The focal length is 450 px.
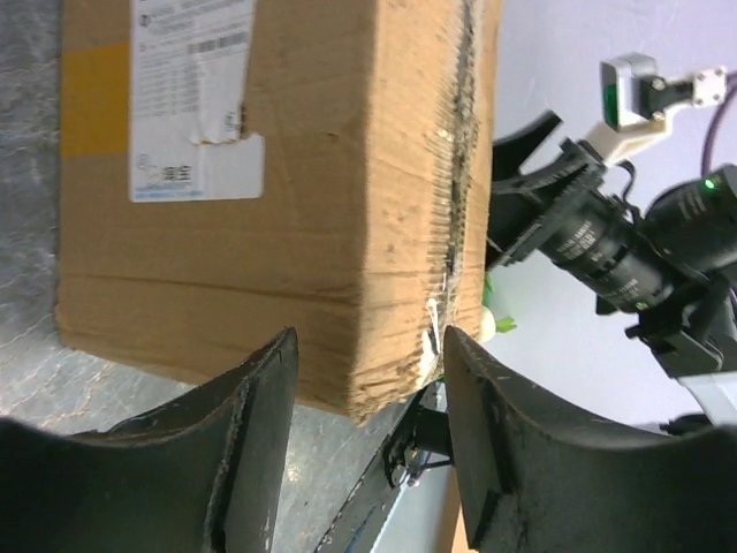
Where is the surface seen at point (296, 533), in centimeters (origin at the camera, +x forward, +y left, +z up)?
(43.4, 7.7, -24.9)

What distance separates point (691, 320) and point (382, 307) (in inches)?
11.13

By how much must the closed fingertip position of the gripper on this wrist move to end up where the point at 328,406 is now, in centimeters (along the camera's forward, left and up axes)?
(0.2, 1.3, -2.4)

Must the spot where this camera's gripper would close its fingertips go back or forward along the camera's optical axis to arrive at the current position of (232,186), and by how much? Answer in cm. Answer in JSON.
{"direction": "forward", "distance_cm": 2.0}

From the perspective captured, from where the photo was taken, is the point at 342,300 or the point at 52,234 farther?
the point at 52,234

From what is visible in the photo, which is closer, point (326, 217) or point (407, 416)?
point (326, 217)

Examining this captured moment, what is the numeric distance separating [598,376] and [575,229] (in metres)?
0.664

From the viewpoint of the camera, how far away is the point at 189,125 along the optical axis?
0.585 feet

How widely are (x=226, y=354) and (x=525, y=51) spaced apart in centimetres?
72.4

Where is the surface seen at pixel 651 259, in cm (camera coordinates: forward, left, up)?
(31.4, -19.3, 1.2)

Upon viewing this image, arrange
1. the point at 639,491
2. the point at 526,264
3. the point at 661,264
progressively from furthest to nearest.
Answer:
the point at 526,264, the point at 661,264, the point at 639,491

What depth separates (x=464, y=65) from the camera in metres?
0.204

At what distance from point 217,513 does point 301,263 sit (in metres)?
0.097

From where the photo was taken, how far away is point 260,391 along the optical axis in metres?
0.094

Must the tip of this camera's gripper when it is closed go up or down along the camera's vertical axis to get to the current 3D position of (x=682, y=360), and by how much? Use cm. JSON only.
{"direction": "down", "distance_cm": 4.3}

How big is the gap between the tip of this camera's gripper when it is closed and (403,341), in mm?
30

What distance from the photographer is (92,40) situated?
20.5 centimetres

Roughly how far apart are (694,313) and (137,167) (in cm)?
36.5

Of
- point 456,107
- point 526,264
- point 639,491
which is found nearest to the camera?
point 639,491

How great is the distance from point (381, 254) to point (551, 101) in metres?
0.692

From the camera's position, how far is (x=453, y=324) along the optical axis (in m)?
0.231

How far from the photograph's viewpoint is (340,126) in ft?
0.476

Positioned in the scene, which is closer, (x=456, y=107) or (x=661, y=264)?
(x=456, y=107)

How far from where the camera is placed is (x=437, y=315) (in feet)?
0.680

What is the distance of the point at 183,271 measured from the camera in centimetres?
18.3

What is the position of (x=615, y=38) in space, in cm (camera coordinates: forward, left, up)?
(65.9, -35.4, 35.2)

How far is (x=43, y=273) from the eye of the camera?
0.217 meters
